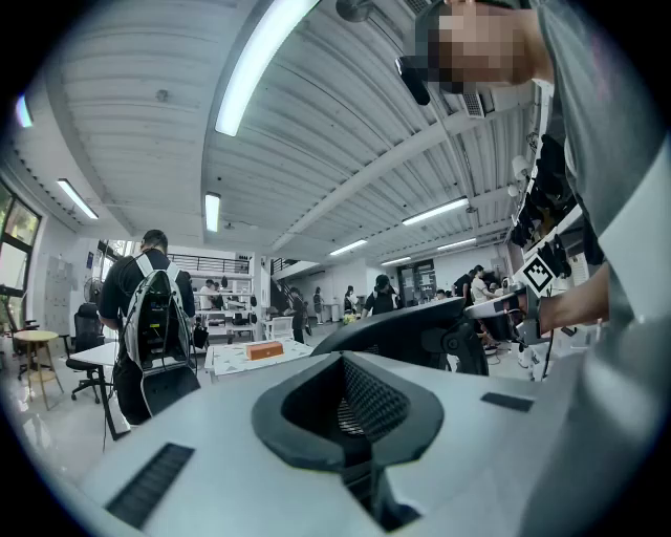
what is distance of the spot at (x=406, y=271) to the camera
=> about 542.1 cm
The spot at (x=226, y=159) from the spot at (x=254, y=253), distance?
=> about 307.5 cm
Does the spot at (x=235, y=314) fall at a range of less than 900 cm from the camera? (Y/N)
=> Y
